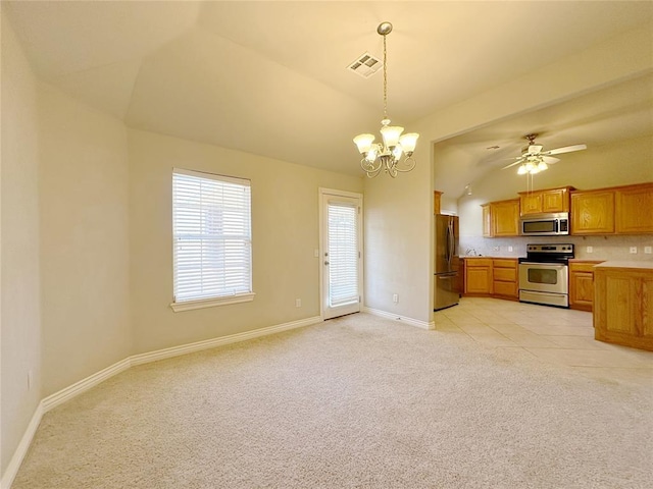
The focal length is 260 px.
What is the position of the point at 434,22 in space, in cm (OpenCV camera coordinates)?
(89, -184, 219)

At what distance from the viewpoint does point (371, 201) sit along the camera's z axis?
4.81 meters

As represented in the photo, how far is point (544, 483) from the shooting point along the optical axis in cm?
140

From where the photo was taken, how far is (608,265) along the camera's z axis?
3.36 metres

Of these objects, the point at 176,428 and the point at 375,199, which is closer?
the point at 176,428

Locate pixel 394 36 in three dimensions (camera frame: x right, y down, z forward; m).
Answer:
(0.60, -1.84, 2.33)

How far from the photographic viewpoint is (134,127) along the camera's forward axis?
283cm

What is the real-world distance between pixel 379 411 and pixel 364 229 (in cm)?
332

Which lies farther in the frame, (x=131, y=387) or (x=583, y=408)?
(x=131, y=387)

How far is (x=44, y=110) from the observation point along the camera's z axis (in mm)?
2137

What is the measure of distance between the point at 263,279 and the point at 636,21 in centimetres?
447

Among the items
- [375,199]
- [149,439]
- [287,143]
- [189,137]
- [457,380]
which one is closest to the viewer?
[149,439]

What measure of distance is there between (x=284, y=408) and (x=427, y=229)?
9.74 ft

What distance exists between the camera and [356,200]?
4883mm

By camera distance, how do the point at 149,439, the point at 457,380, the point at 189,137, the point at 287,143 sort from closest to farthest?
1. the point at 149,439
2. the point at 457,380
3. the point at 189,137
4. the point at 287,143

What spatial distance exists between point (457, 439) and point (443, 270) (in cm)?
370

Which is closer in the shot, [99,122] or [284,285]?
[99,122]

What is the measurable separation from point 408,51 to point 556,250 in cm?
540

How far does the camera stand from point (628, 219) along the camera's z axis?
466 centimetres

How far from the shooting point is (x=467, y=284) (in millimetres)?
6473

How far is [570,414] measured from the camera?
1962 mm

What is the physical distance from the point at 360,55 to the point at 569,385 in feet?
11.8

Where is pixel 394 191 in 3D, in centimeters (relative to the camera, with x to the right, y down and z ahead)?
(113, -89, 439)
